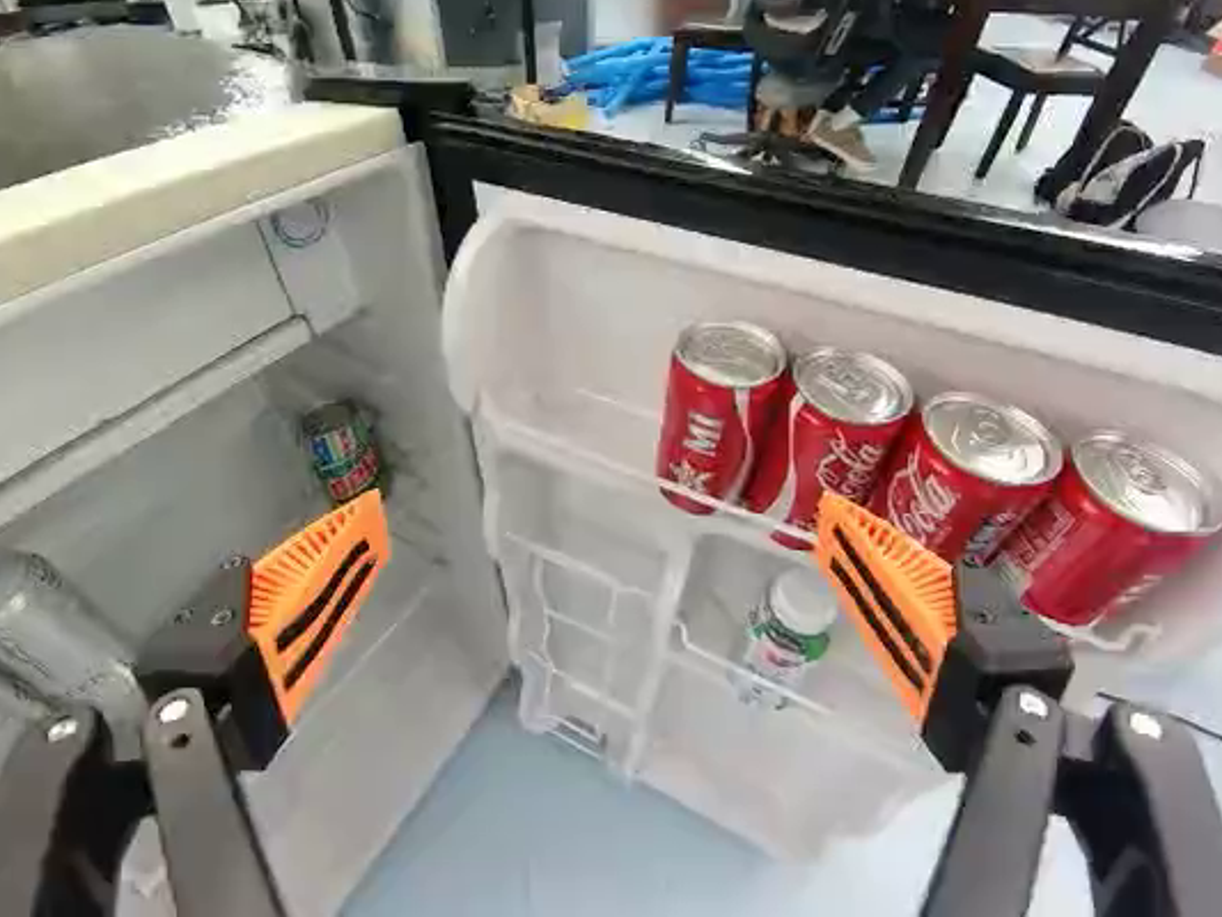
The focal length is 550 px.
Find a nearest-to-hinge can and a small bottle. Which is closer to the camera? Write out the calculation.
Nearest-to-hinge can: pixel (721, 418), depth ≈ 26.2 cm
Small bottle: pixel (787, 624), depth ≈ 35.0 cm
Depths: 26.2 < 35.0
Answer: nearest-to-hinge can
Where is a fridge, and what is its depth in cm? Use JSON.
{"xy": [99, 333], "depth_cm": 29.1}
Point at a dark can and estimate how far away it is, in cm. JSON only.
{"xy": [342, 448], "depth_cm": 50.4}
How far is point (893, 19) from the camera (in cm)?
185.9
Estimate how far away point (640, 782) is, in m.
0.72
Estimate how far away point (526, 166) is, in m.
0.29
